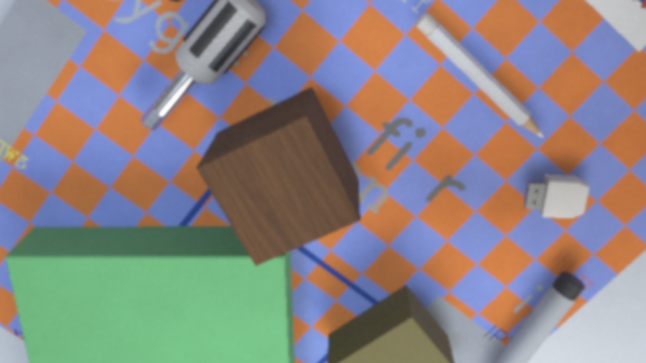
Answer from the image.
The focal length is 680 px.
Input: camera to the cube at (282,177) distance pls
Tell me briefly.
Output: About 29.7 cm from the camera.
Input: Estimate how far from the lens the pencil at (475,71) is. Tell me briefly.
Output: Roughly 32.4 cm.
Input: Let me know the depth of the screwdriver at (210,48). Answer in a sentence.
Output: That's 30.9 cm.
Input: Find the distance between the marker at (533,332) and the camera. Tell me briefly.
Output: Around 36.7 cm.
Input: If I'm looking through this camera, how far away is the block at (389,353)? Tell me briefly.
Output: 35.1 cm, roughly.
